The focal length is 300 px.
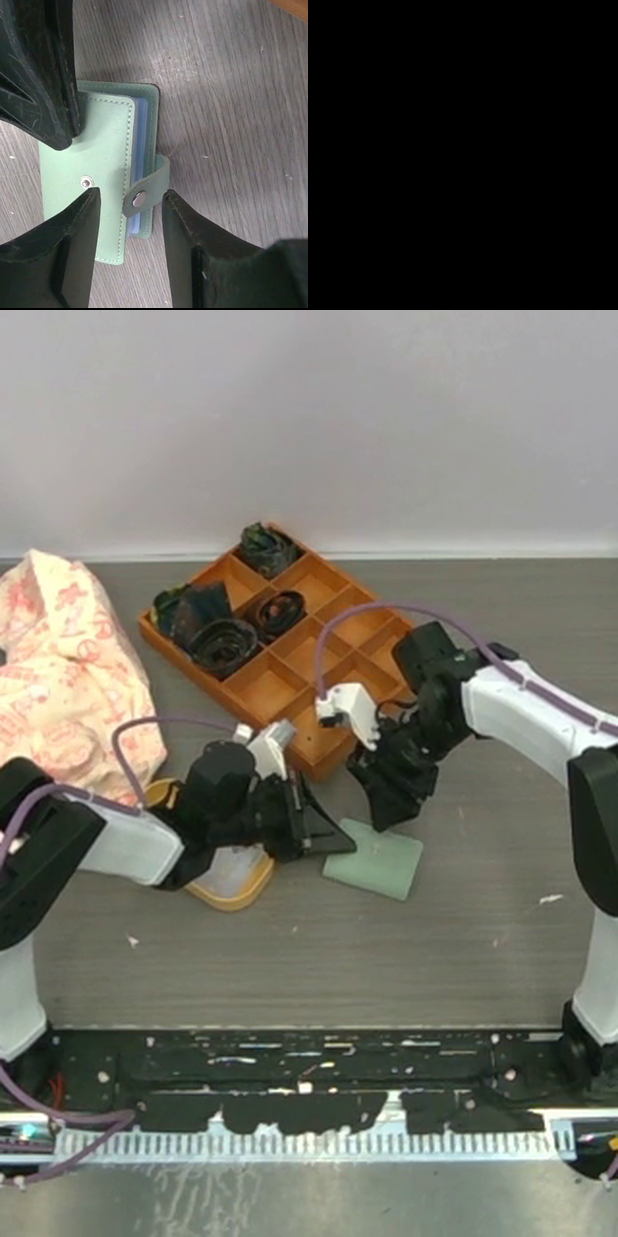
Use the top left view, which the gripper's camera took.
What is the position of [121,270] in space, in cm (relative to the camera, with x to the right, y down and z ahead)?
(-2.5, 8.9, 22.3)

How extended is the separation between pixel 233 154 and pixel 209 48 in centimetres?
6.2

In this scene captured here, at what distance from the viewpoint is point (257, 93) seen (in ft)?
0.535

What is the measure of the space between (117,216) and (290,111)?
0.362 feet

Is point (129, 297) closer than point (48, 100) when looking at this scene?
No

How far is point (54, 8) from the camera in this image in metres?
0.105

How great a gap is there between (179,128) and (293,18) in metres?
0.079

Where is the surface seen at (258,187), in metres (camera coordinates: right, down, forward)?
(0.061, 0.020, 0.178)

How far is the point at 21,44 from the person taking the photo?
9.2cm

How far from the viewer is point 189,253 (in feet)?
0.244

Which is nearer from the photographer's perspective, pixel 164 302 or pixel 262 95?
pixel 262 95

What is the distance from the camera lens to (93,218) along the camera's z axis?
0.122 metres

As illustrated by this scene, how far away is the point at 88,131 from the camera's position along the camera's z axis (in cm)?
16.0

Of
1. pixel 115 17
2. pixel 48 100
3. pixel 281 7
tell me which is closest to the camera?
pixel 48 100

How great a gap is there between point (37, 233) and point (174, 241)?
4.5 cm

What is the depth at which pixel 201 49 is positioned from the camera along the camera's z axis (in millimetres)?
163

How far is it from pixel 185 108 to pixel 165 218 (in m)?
0.073

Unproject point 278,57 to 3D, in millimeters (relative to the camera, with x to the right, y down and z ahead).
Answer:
(64, -49, 155)

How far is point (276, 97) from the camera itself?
161 mm

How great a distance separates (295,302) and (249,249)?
0.047 metres

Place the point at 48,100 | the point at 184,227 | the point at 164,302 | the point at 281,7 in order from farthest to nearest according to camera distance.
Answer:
1. the point at 164,302
2. the point at 281,7
3. the point at 48,100
4. the point at 184,227

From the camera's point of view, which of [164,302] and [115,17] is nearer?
[115,17]

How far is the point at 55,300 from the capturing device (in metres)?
0.066
